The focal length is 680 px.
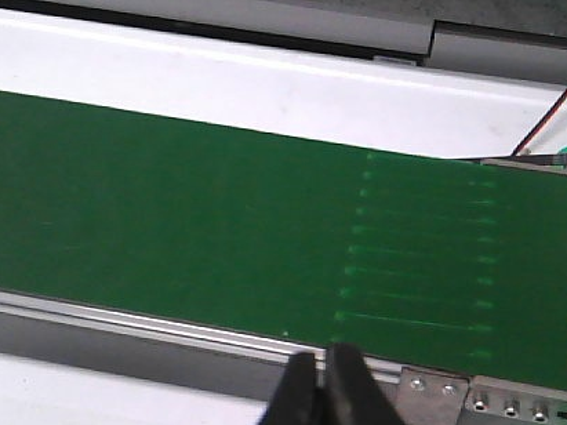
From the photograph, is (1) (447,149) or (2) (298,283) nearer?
(2) (298,283)

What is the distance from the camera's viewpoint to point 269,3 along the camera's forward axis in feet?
1.924

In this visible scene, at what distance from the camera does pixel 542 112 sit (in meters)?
0.553

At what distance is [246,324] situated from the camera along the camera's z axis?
1.132 ft

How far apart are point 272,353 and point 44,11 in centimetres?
44.8

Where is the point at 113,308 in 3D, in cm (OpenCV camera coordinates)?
(-8.6, 4.9, 35.3)

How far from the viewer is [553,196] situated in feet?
1.309

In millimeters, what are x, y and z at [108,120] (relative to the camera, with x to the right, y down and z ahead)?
(-112, -59, 443)

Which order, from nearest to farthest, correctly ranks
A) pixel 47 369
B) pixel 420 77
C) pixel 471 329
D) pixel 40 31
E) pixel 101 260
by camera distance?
pixel 471 329 < pixel 101 260 < pixel 47 369 < pixel 420 77 < pixel 40 31

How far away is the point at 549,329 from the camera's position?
1.114 feet

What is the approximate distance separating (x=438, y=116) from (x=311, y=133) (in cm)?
10.6

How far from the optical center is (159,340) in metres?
0.355

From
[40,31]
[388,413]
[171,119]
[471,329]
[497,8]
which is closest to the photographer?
[388,413]

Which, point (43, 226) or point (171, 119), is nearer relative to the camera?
point (43, 226)

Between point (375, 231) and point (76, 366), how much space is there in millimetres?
191

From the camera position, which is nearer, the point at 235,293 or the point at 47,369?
the point at 235,293

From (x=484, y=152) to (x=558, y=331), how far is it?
8.42 inches

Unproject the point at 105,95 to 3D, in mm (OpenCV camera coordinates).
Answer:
(-145, -95, 566)

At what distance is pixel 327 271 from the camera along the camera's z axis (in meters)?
0.366

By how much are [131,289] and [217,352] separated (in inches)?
2.19

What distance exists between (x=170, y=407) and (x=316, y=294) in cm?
11.0

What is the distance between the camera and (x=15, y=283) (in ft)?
1.189

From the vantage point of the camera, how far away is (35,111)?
0.448 meters
